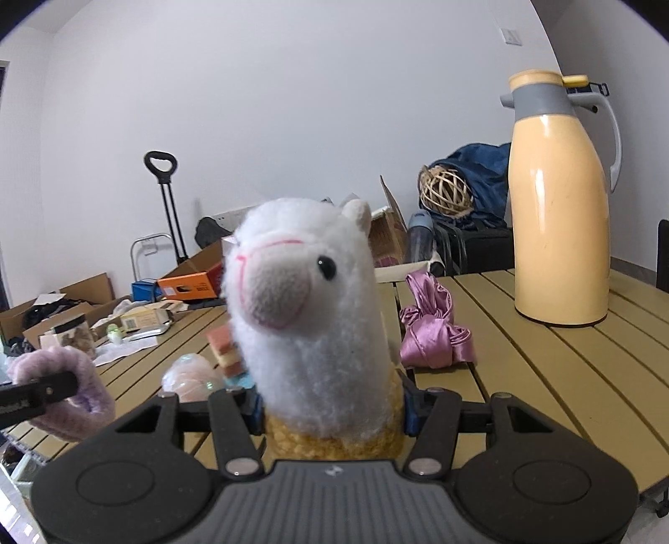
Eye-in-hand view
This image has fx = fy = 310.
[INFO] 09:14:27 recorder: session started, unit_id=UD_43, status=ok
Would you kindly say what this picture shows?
It shows a white plush animal in front of a slatted table holding a peach-coloured jug, cardboard boxes and various other items.
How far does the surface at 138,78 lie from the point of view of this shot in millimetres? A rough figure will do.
around 1024 millimeters
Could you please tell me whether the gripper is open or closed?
Partly open, around a plush toy
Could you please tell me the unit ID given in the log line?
UD_43
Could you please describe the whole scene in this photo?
A fluffy white llama-like plush toy is front and centre, with a slatted yellowish-brown table behind it. On the table are a peach-coloured jug with a grey handle, a shiny purple satin item, cardboard boxes and assorted clutter. Plain white walls form the background.
